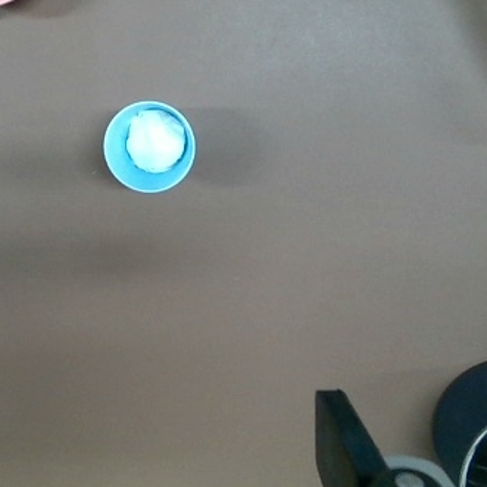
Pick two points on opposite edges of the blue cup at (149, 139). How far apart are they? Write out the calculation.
True size ≈ 8.6 cm
Edge pixels: (149, 102), (149, 192)
Size in pixels = 192 − 102 = 90 px
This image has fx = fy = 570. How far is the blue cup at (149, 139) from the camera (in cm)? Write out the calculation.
Distance from the camera = focal length × true size / size in pixels = 570 × 8.6 / 90 = 54.5 cm
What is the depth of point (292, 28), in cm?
53.0
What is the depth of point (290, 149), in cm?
55.1
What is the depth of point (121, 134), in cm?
55.0
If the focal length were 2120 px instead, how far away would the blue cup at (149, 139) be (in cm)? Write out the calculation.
Distance from the camera = focal length × true size / size in pixels = 2120 × 8.6 / 90 = 202.6 cm
